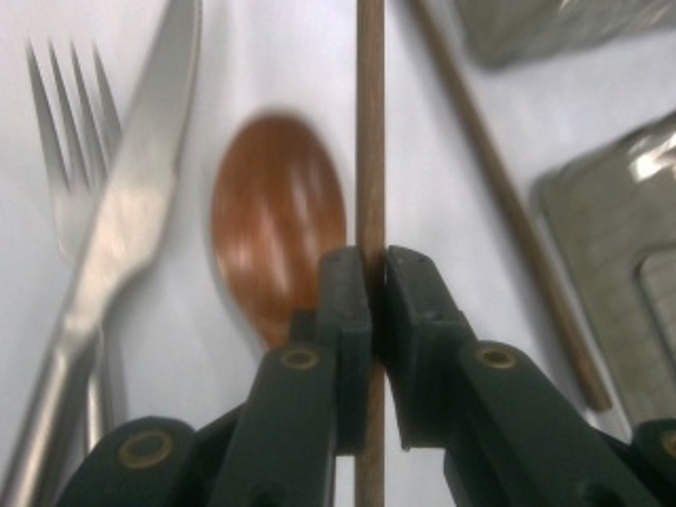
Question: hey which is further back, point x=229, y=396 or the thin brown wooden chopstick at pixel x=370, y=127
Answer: point x=229, y=396

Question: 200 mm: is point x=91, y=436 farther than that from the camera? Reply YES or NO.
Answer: NO

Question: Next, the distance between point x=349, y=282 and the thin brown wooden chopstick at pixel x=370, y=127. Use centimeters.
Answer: 3

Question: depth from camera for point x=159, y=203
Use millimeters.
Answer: 131

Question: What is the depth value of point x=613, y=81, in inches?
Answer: 7

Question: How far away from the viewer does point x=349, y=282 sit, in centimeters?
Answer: 8

